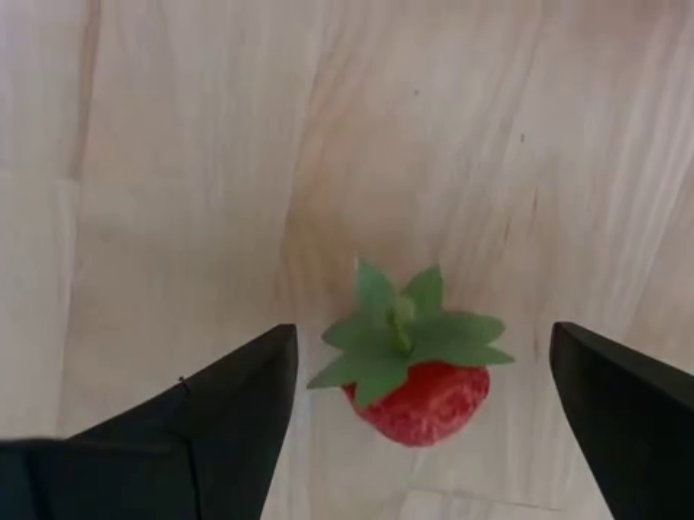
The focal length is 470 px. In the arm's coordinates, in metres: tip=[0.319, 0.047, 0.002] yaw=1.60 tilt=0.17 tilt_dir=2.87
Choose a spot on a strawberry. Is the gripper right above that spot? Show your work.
Strawberry: pixel (412, 379)
Spot straight below the gripper: (422, 342)
Error right in the picture ≈ -0.003 m
Error up in the picture ≈ -0.004 m
Picture right, in the arm's axes = (cos(yaw), sin(yaw)) = (cos(1.60), sin(1.60)) = (-0.029, 1.000)
Picture up, in the arm's axes = (-sin(yaw), cos(yaw)) = (-1.000, -0.029)
Move = error right · picture right + error up · picture up = -0.003 · (-0.029, 1.000) + (-0.004) · (-1.000, -0.029) = (0.004, -0.003) m
Goal = tip + move = (0.319, 0.047) + (0.004, -0.003) = (0.323, 0.044) m
Distance to move = √(0.004² + (-0.003)²) = 0.005 m
Lined up (within 0.02 m)? 0.005 < 0.02, so yes
